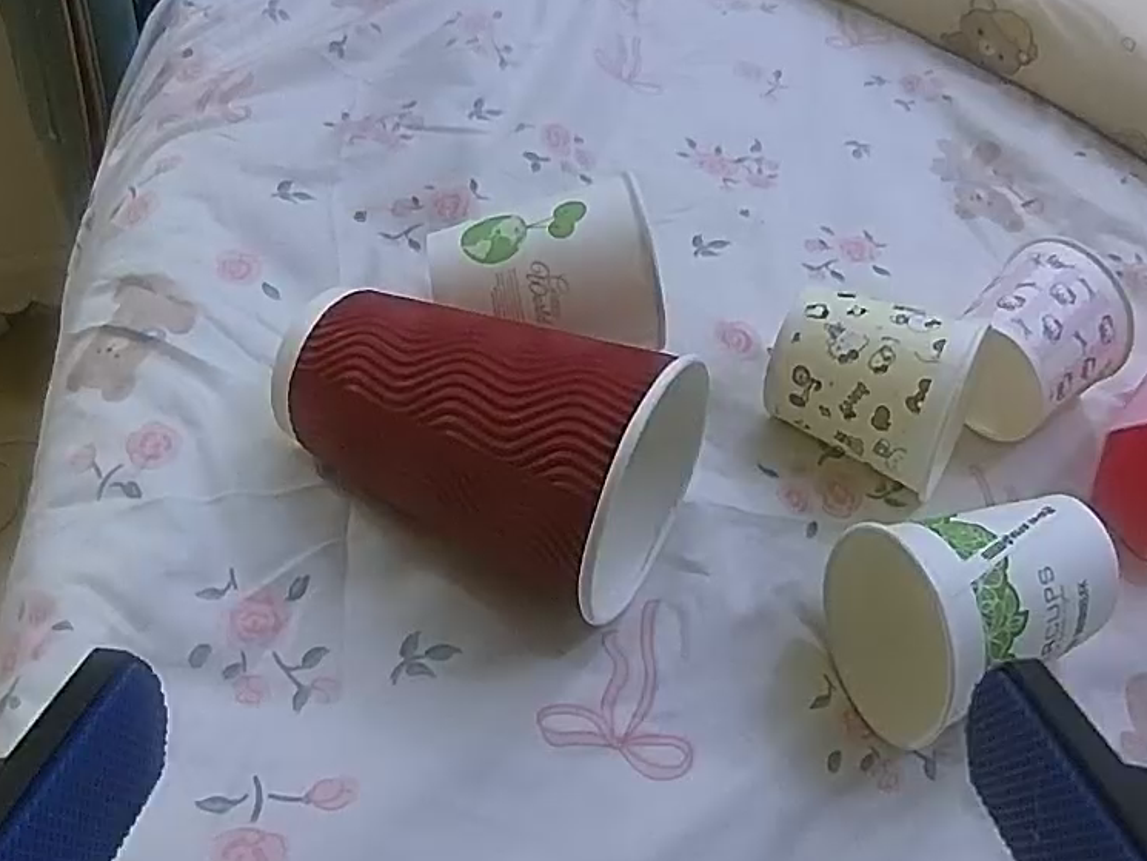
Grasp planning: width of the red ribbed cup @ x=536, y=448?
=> 7.0 centimetres.
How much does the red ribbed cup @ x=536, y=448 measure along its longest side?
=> 13.6 centimetres.
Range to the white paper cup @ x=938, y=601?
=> 24.1 centimetres.
